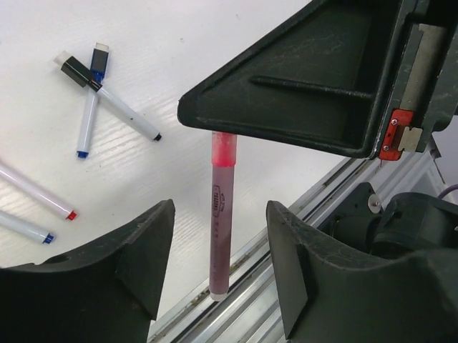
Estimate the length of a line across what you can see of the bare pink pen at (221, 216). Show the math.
Actual span ~ 1.0 cm
Endpoints: (212, 216), (231, 217)
Span in the image = sqrt((231 - 212)**2 + (217 - 216)**2) = 19 px
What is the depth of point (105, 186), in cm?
26.0
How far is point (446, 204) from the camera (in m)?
0.27
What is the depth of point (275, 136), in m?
0.12
